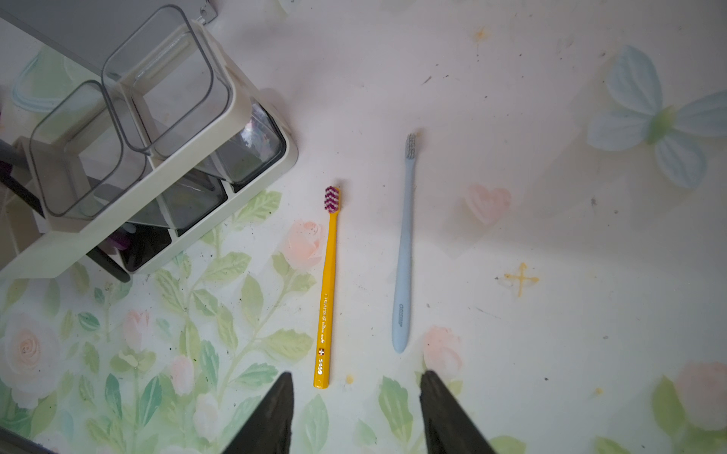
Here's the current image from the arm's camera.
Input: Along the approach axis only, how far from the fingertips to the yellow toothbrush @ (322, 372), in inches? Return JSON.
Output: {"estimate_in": 3.8}
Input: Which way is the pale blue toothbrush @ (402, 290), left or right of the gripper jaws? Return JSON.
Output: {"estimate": "right"}
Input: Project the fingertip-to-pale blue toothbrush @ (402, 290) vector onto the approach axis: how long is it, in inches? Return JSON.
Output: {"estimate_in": 5.0}
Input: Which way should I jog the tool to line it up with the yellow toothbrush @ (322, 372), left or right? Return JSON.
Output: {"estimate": "left"}
